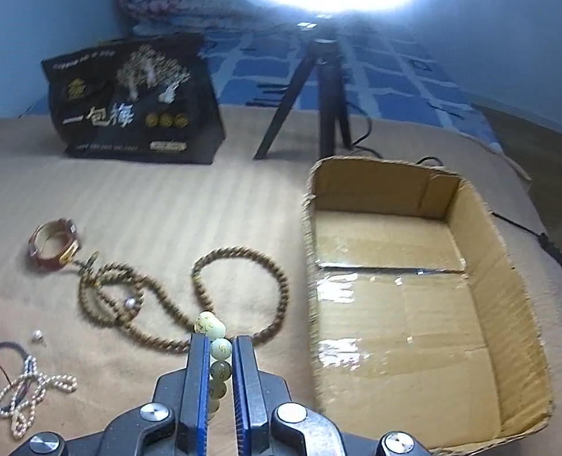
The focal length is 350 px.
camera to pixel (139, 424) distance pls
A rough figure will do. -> 7 cm
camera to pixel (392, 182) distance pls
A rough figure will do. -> 35 cm
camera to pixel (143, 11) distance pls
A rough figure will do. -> 91 cm
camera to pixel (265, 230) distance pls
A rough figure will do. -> 35 cm
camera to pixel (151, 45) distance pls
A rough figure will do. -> 35 cm
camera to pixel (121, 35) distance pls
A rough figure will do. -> 99 cm
